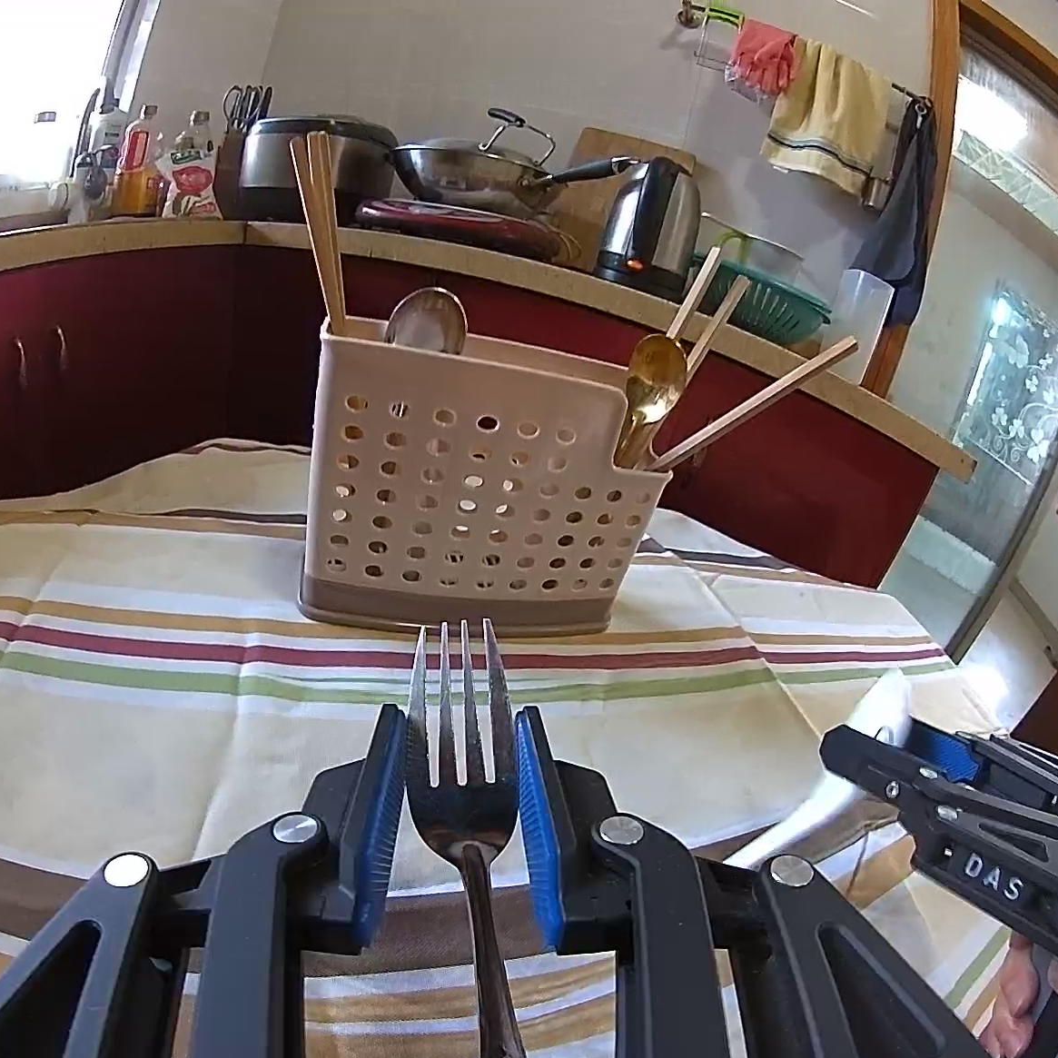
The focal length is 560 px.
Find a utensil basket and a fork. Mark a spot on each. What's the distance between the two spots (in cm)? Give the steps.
Utensil basket: at (469, 489), depth ≈ 25.1 cm
Fork: at (463, 825), depth ≈ 10.7 cm
Offset in the image plane ≈ 9.2 cm
Depth offset = 25.1 - 10.7 = 14.4 cm
Distance = √(offset in the image plane² + depth offset²) = √(9.2² + 14.4²) = 17.1 cm
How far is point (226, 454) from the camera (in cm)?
45.3
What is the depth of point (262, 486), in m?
0.41
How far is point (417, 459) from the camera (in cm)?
23.9
